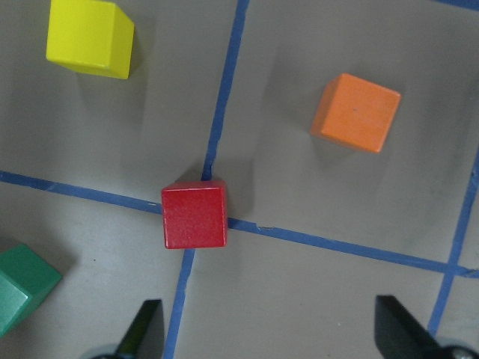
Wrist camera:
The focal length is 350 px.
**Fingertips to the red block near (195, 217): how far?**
4.9in in a straight line.

